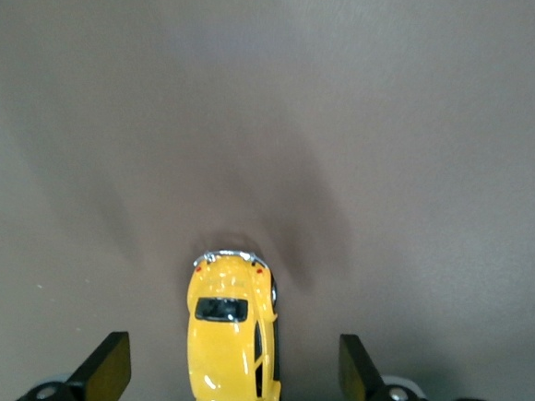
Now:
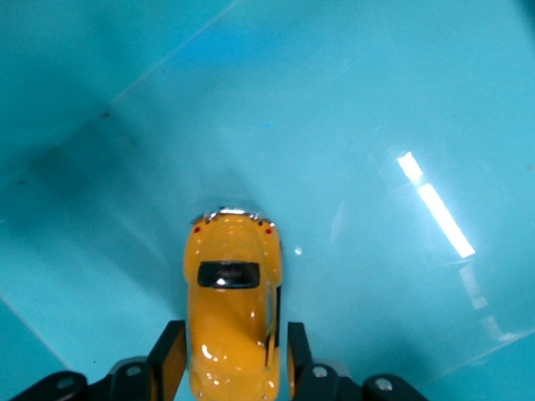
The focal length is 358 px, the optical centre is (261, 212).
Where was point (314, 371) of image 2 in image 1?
on the gripper
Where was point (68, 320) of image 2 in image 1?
out of view
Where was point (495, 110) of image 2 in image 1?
out of view
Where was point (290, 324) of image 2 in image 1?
on the gripper
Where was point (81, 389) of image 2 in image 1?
on the gripper
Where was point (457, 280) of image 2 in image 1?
out of view
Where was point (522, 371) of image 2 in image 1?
out of view
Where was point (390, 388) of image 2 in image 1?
on the gripper
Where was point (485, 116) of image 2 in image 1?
out of view
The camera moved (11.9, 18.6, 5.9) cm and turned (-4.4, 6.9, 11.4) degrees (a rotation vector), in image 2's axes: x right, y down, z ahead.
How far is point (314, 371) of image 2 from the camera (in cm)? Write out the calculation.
Match in image 1: it moves with the camera, so can't triangulate
Estimated depth ≈ 11.5 cm
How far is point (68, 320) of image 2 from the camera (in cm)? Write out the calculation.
Match in image 1: out of view, so can't triangulate
Estimated depth ≈ 19.5 cm
